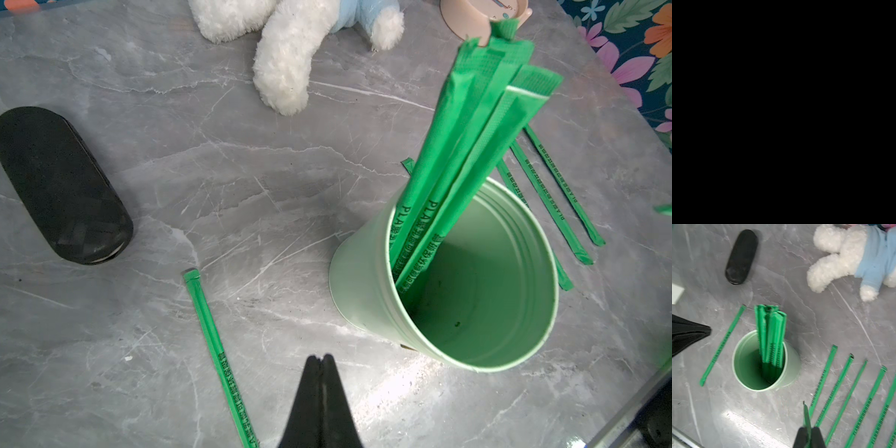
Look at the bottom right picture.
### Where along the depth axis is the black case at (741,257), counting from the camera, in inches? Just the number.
20.1

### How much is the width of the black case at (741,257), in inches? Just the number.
2.8

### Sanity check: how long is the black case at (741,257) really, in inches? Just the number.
6.6

